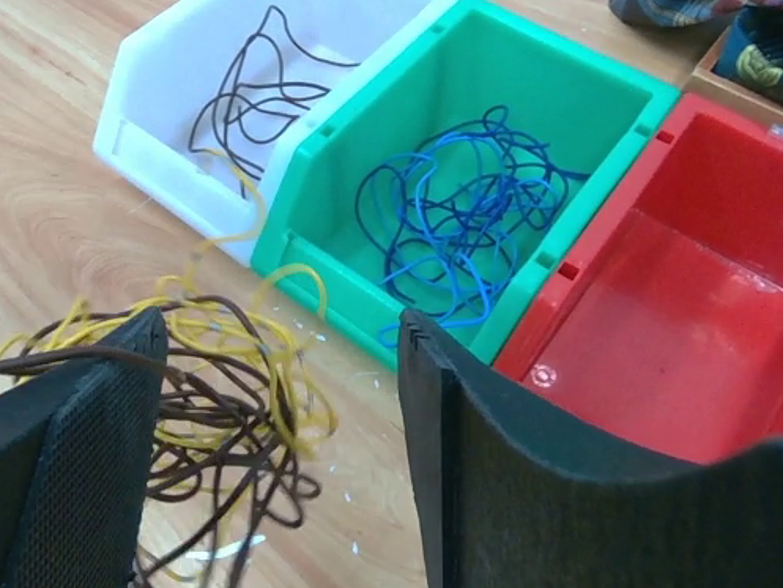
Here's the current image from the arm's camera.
The way the white bin at (x=359, y=5) must go, vertically in the frame, to land at the red bin at (x=727, y=325) is down.
Relative to the gripper, the white bin at (x=359, y=5) is on the right.
The red bin at (x=727, y=325) is, relative to the gripper in this image, on the right.
